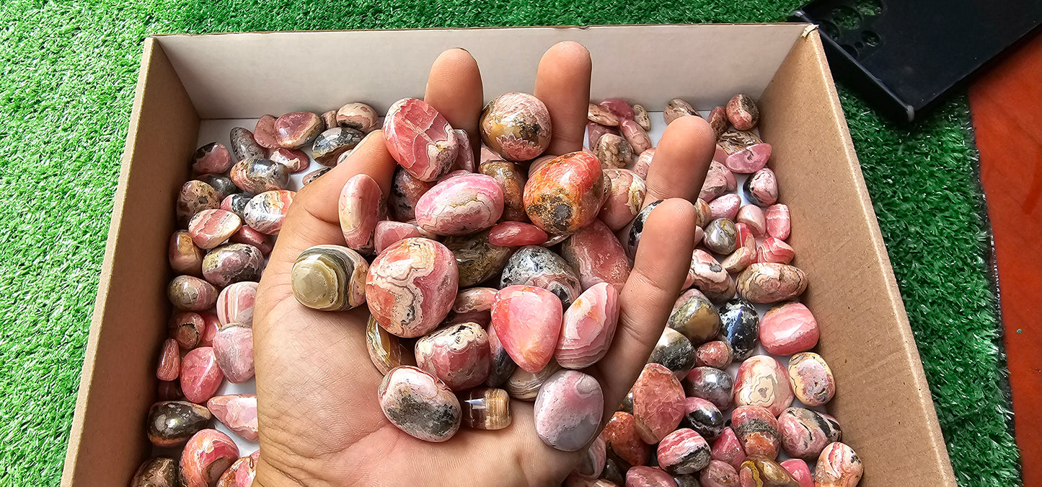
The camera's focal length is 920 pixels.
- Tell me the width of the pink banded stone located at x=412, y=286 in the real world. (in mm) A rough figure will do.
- 27 mm
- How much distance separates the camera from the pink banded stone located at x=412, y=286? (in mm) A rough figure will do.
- 269 mm
